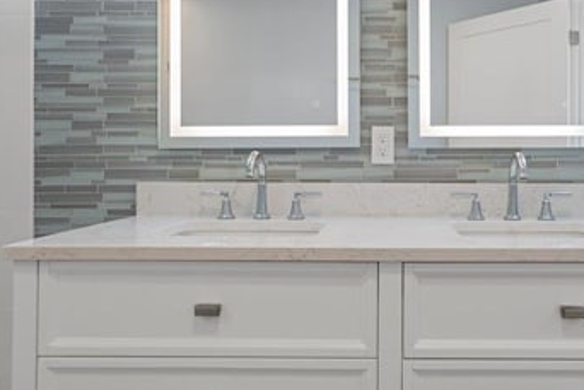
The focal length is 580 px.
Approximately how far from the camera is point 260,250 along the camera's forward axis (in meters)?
1.15

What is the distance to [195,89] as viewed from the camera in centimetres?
174

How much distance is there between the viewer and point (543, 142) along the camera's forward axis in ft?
5.24

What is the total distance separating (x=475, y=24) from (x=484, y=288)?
0.85 meters

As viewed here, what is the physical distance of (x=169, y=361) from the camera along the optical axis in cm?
120

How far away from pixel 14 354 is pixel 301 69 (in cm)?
98

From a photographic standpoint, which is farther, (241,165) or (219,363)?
(241,165)

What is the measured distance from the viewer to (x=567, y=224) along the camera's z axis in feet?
4.86

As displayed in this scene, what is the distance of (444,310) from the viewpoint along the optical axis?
112 cm

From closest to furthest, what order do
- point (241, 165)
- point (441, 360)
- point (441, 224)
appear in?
point (441, 360) < point (441, 224) < point (241, 165)

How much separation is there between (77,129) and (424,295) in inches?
46.2

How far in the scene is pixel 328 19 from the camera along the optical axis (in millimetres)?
1665

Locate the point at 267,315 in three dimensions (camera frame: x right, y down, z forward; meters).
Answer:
(-0.04, 0.23, 1.17)

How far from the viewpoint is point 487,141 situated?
162 centimetres

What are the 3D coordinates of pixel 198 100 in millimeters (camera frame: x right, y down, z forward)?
(-264, -280, 1741)

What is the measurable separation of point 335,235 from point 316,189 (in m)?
0.41

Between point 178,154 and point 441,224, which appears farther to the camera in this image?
point 178,154

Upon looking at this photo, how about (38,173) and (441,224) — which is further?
(38,173)

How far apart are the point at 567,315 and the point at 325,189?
0.80 meters

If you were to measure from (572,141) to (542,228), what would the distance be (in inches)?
11.9

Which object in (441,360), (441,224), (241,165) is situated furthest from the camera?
(241,165)

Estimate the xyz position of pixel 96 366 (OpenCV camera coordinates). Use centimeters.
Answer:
(-37, 33, 123)

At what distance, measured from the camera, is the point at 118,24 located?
69.4 inches
